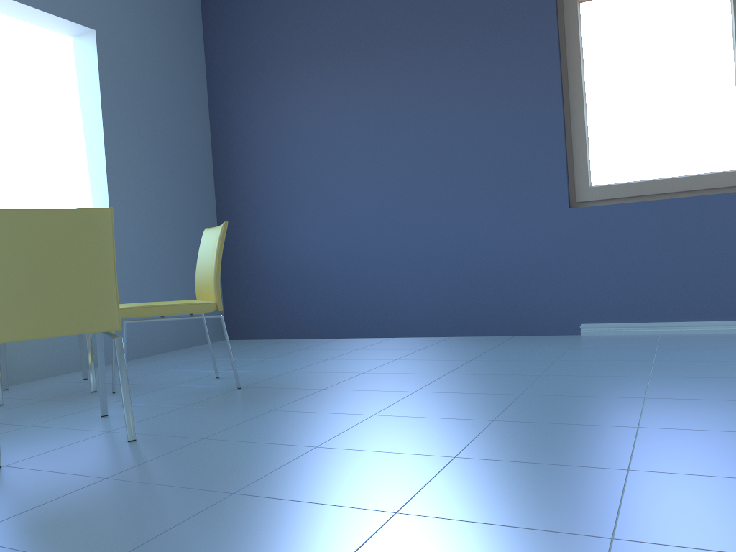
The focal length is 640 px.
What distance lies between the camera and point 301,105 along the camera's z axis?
14.1 feet

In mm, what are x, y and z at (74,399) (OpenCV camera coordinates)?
(-1228, 518, 2665)

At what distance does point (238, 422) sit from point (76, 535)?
33.2 inches

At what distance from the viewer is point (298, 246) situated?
14.3 feet

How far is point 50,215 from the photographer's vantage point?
5.83 ft

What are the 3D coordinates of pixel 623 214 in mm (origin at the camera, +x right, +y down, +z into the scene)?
(1382, -332, 3448)

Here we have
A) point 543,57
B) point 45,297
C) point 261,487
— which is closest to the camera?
point 261,487

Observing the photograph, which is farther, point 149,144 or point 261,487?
point 149,144

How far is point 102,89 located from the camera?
379 centimetres

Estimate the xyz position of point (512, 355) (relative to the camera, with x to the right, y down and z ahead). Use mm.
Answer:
(688, 377, 3029)

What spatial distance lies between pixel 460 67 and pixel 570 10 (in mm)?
672

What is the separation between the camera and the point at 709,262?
328cm

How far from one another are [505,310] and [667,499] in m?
2.59

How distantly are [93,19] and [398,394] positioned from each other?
299 centimetres

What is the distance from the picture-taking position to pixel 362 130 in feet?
13.5

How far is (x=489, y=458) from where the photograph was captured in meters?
1.51

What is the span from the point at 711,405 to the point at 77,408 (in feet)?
7.28

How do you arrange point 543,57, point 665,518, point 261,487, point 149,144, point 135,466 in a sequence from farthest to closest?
point 149,144
point 543,57
point 135,466
point 261,487
point 665,518

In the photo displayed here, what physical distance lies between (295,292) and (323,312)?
0.83ft

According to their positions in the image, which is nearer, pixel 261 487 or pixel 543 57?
pixel 261 487

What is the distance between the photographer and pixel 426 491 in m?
1.32

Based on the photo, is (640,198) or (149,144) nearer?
(640,198)

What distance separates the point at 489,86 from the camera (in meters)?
3.74
